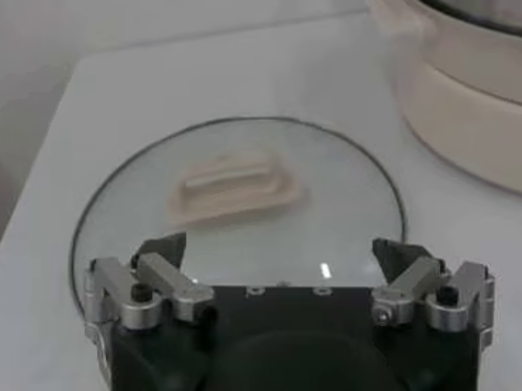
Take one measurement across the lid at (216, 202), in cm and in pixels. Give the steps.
Actual size ≈ 27.6 cm
Edges: (88, 204), (400, 200)
Apparent size = √((400 − 88)² + (204 − 200)²) = 312 px
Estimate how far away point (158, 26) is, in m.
0.659
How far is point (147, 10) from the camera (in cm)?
64.3
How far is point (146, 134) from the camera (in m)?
0.506
